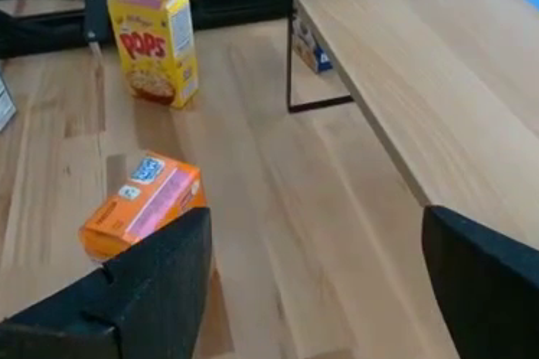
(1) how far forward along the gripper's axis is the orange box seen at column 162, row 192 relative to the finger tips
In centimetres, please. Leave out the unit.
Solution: 16.2
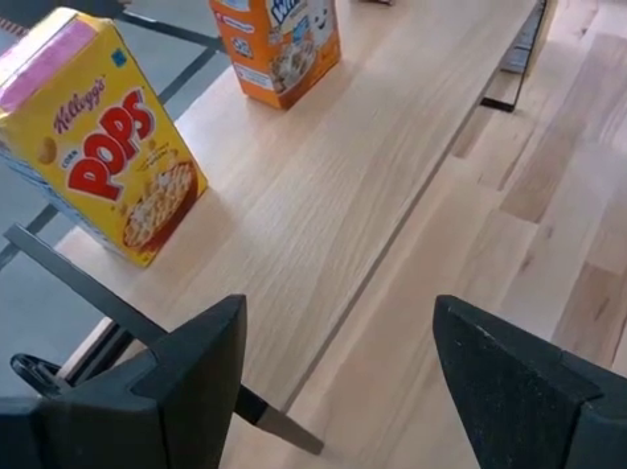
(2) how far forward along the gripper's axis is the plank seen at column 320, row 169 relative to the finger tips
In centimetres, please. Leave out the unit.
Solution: 18.7
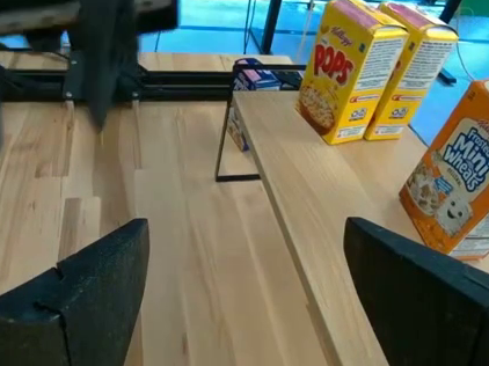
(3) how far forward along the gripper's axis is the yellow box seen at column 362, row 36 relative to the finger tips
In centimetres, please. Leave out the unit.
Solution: 24.1
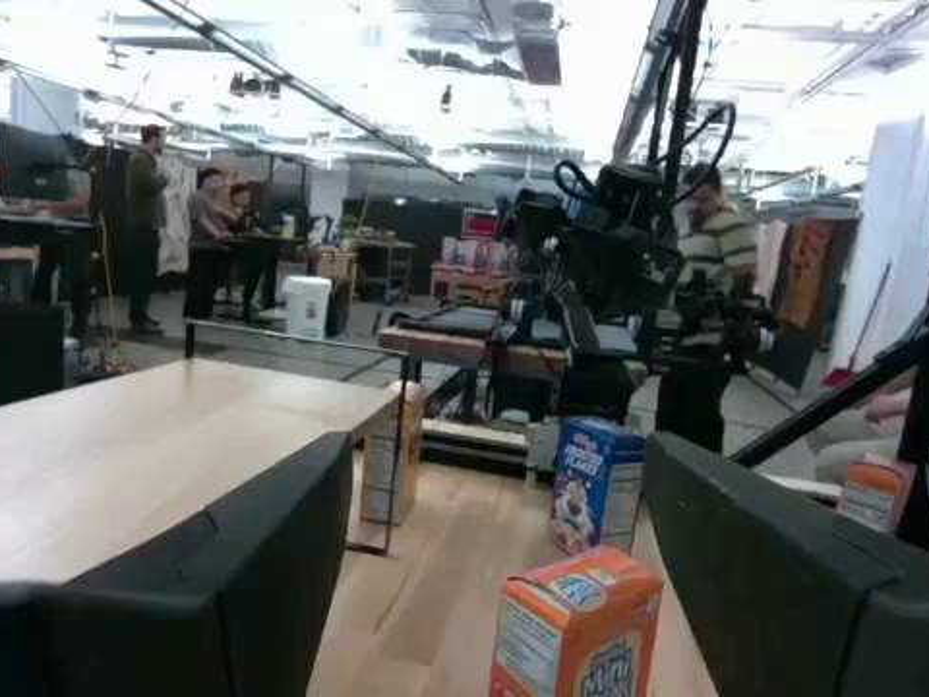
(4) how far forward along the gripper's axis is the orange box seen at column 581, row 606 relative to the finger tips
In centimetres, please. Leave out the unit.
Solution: 12.3
